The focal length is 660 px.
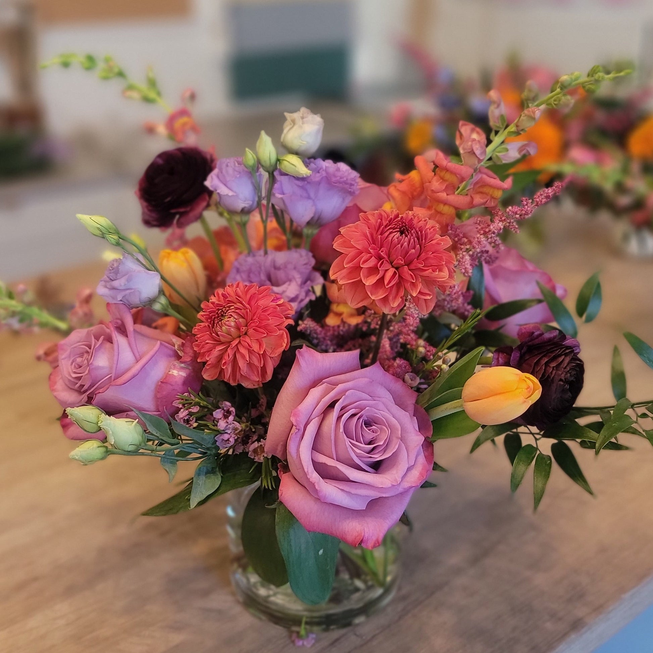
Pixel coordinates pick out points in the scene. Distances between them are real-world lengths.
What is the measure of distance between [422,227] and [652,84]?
223 cm

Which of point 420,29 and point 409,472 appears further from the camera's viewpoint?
point 420,29

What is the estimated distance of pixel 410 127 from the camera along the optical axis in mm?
1485

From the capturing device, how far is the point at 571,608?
608mm

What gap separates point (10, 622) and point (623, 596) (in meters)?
0.57

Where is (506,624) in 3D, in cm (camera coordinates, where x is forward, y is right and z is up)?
(60, 16, -27)

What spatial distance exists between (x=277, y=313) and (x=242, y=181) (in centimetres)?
13

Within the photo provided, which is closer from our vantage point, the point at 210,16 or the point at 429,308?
the point at 429,308

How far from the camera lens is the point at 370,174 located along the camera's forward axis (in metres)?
1.74

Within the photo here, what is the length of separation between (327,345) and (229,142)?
2.28 metres

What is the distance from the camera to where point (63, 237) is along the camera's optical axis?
249 centimetres

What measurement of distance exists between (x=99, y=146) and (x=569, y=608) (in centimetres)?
266

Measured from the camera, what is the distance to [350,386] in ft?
1.48

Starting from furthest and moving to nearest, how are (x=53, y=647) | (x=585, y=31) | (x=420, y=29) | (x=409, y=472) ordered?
1. (x=420, y=29)
2. (x=585, y=31)
3. (x=53, y=647)
4. (x=409, y=472)

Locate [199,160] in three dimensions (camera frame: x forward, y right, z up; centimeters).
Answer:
(57, -11, 14)

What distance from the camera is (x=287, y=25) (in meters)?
3.01

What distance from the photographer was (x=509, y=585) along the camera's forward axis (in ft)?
2.11

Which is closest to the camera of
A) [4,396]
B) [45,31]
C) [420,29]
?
[4,396]

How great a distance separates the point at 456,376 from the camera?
1.55ft

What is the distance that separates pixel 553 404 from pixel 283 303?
0.69 feet

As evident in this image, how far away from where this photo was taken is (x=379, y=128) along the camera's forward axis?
1.71 metres

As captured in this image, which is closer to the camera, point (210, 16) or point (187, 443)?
point (187, 443)

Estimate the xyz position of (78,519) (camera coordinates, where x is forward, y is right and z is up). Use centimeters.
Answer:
(74, -28, -22)
